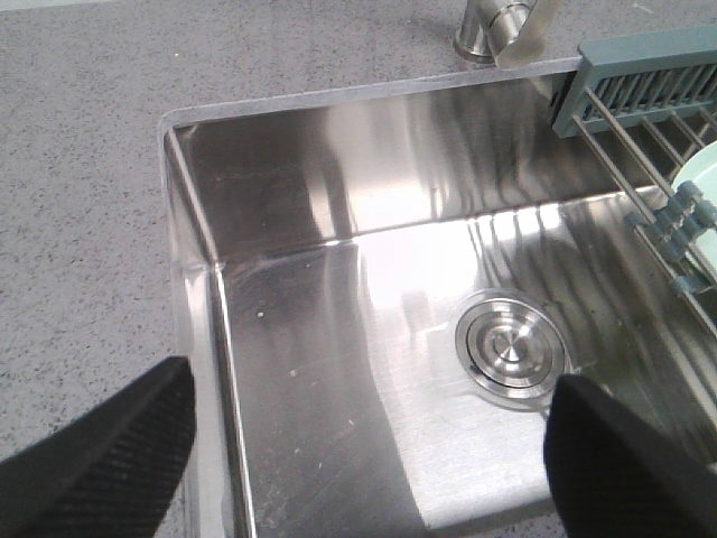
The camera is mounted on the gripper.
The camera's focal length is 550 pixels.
[request] The spot at pixel 514,66 and the spot at pixel 617,311: which of them is farther from the lens?
[reply] the spot at pixel 617,311
[request] The spot at pixel 463,318 and the spot at pixel 33,479: which of them is farther from the lens?
[reply] the spot at pixel 463,318
[request] The spot at pixel 131,268 and the spot at pixel 696,144: which of them is farther from the lens?
[reply] the spot at pixel 696,144
[request] What is the depth value of the spot at pixel 160,213? (Unit: millimetres) A rough figure will do.
[reply] 376 mm
